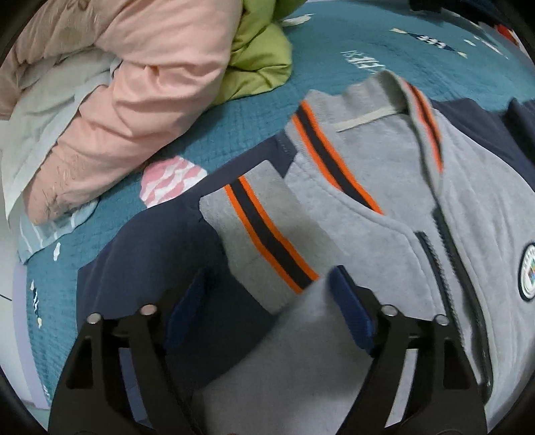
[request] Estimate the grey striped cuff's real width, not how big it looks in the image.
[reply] 5.7 cm
